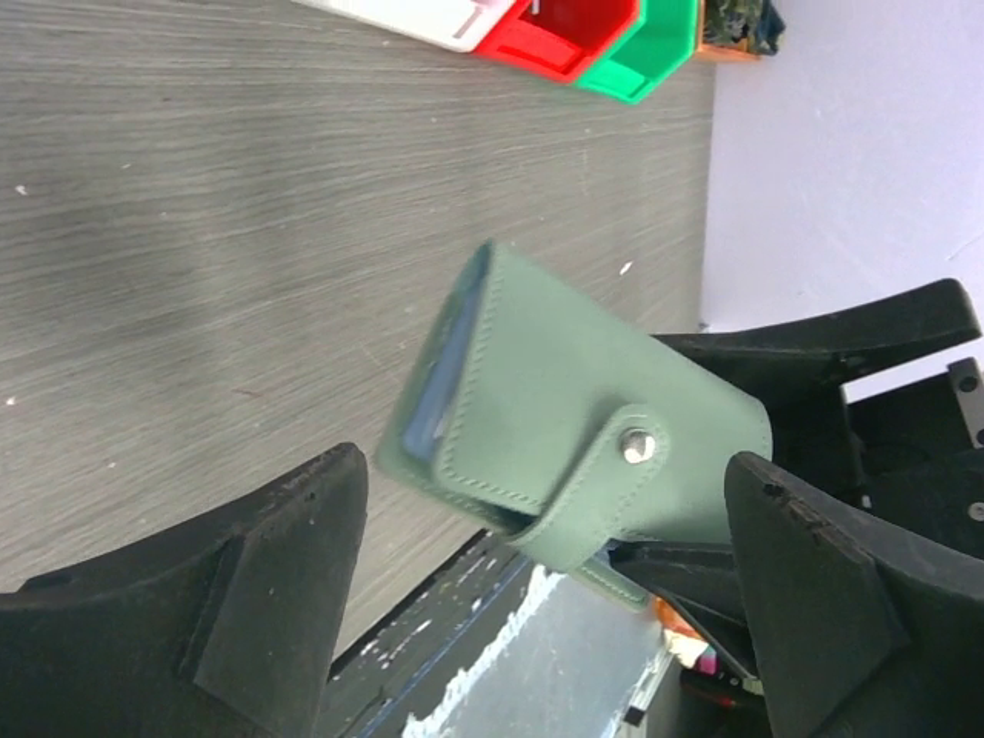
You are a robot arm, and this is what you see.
- how far the red bin at [555, 34] from gripper fingers
A: 72.5cm B: 35.6cm
- B
- How much lateral travel brings the tool tip in line with the white bin at [460, 31]?
A: left: 4.7cm B: right: 4.7cm
- A
- How far should the end effector advance along its axis to be level with the white bin at [460, 31]?
A: 50.6cm B: 15.7cm C: 90.8cm D: 28.2cm
- D
